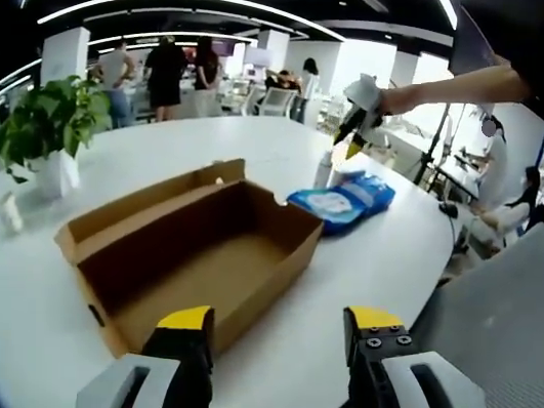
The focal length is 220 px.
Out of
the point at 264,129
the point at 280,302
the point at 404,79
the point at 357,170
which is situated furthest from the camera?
the point at 404,79

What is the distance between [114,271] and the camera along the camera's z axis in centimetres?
20.9

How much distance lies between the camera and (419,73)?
10.965ft

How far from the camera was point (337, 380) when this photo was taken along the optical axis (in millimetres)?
184

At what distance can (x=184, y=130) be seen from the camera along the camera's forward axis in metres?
0.835

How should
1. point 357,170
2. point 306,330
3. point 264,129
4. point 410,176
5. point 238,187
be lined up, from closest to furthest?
point 306,330 < point 238,187 < point 357,170 < point 264,129 < point 410,176

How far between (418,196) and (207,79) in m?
2.781

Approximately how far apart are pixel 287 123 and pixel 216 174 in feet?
2.957

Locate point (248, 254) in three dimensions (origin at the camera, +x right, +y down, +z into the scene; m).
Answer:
(-0.038, 0.080, 0.336)

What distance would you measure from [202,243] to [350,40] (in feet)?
20.587

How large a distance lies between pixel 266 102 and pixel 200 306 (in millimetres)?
2921

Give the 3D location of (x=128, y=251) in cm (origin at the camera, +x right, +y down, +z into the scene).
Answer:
(-17.9, 5.6, 22.2)

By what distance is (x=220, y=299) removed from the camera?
10.26 inches

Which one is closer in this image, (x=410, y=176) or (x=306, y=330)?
(x=306, y=330)

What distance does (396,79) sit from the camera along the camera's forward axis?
379.4 cm

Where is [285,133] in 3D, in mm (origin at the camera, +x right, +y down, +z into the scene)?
(60, -326, 972)

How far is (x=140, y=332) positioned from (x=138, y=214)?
0.723ft

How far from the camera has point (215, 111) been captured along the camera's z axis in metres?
2.879

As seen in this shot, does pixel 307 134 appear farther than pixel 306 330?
Yes

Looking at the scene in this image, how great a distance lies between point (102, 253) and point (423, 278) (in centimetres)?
52.8

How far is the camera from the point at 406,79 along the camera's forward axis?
142.92 inches

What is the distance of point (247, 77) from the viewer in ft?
11.475

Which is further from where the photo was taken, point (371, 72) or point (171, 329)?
point (371, 72)
